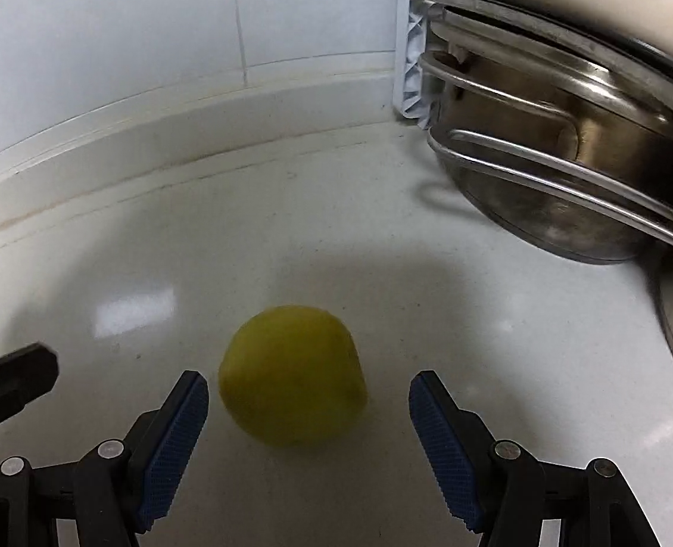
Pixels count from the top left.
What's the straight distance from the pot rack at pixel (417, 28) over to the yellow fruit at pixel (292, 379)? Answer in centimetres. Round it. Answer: Straight line: 26 centimetres.
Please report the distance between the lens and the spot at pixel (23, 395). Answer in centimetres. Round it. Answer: Around 8 centimetres.
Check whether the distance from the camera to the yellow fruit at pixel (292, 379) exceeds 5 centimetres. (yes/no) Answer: yes
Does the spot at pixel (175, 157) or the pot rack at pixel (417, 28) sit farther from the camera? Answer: The spot at pixel (175, 157), I'd say.
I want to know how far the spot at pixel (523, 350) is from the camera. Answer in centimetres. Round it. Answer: 16 centimetres or so.
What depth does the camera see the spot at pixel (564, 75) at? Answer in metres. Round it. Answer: Depth: 0.12 metres.
